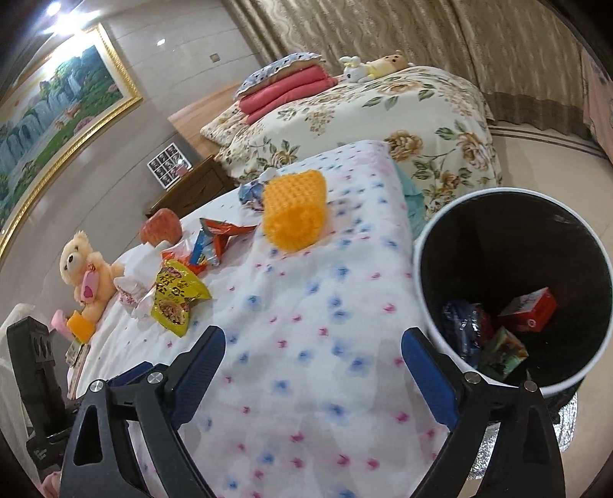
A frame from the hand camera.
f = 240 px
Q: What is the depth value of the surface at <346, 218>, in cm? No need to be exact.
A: I'd estimate 22 cm.
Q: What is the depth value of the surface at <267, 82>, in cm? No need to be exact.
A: I'd estimate 107 cm.
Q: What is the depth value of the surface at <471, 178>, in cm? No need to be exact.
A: I'd estimate 60 cm.
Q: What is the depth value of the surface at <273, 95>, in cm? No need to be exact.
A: I'd estimate 109 cm.
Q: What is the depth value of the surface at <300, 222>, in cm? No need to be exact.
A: I'd estimate 20 cm.
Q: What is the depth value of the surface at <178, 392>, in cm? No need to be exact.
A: I'd estimate 6 cm.
